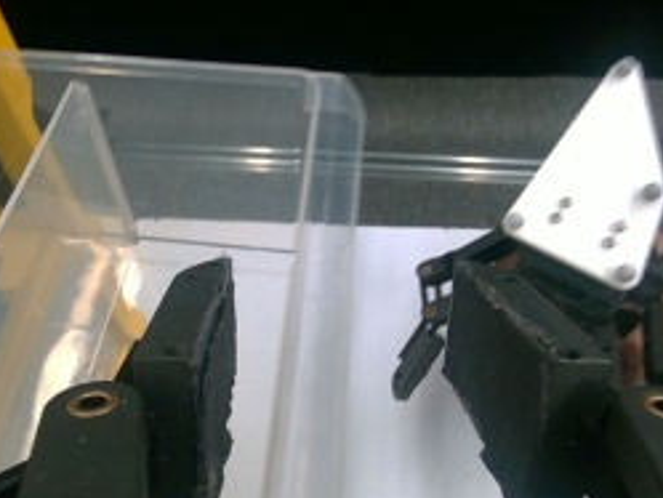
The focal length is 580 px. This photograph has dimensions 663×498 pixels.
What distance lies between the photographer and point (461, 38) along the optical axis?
1.380m

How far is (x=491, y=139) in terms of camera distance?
1476mm

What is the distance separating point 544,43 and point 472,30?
0.172 metres

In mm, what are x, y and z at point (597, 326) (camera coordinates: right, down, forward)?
(116, 34, 260)

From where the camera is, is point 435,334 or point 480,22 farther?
point 480,22

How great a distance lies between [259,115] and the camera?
0.162m

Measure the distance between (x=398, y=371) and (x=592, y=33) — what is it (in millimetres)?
1292

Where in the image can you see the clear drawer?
(232, 217)

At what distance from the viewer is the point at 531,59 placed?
1423 mm

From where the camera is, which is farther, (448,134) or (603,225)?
(448,134)

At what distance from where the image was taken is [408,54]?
1429mm

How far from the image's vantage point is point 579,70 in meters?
1.440

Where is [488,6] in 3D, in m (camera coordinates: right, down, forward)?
(0.339, -0.526, 1.297)

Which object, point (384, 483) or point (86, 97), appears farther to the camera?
point (384, 483)

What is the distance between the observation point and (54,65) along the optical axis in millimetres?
159

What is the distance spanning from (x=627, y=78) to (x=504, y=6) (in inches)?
46.52

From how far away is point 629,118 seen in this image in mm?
234

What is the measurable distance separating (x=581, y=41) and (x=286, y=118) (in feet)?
4.593
